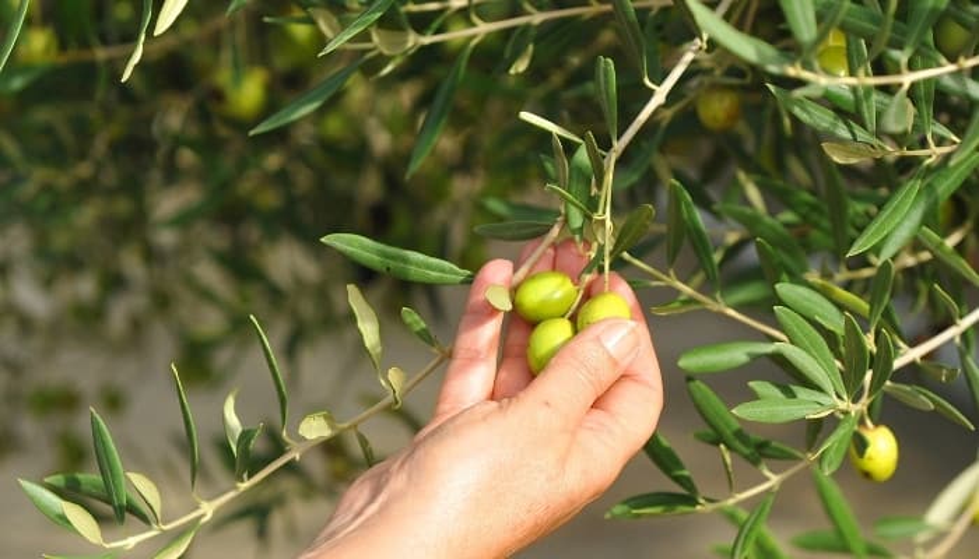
How wide does the narrow green leaf near (397, 260) measure? Reply in plain English.
Answer:
11 millimeters
Quick check: width of the green olive near (876, 453)? Reply in plain English.
Answer:
18 millimeters
What's the span of the narrow green leaf near (397, 260) along its longest direction? Reply in plain English.
Answer:
Around 61 millimeters, longest side.
If I drew a straight line from the narrow green leaf near (397, 260) to the green olive near (876, 453), how long would it be? Reply in plain English.
Answer:
About 205 millimeters.
